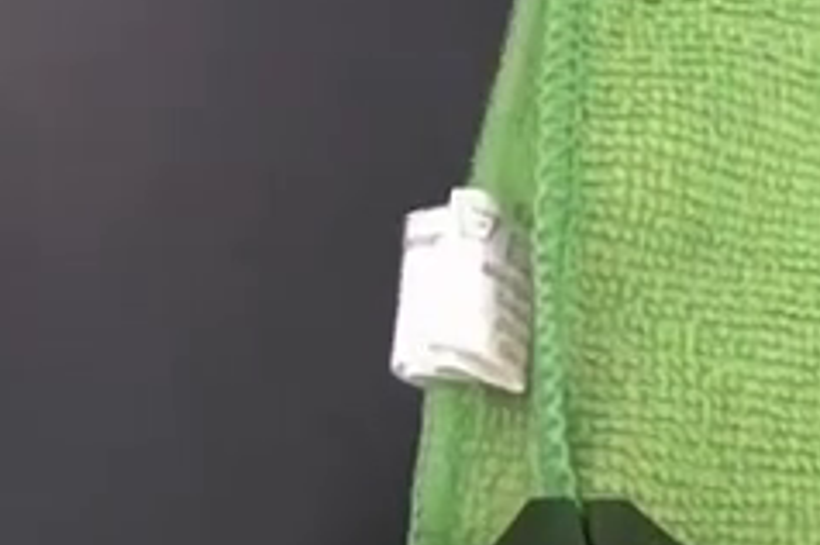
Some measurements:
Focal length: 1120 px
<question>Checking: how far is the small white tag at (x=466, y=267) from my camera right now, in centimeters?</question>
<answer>11.6 centimeters</answer>
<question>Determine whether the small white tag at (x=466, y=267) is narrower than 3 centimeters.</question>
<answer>yes</answer>
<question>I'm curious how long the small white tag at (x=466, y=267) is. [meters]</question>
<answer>0.020 meters</answer>
